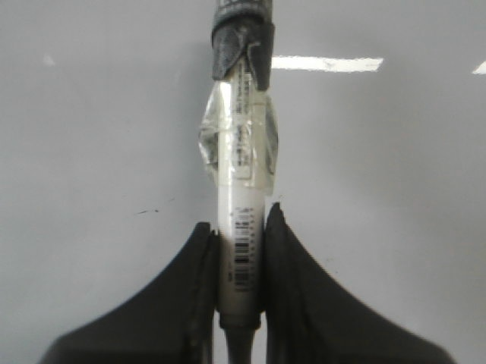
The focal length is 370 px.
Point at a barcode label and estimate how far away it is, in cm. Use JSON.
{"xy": [244, 214], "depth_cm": 10.8}
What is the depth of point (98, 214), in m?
0.177
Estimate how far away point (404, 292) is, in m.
0.188
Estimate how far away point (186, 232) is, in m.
0.180
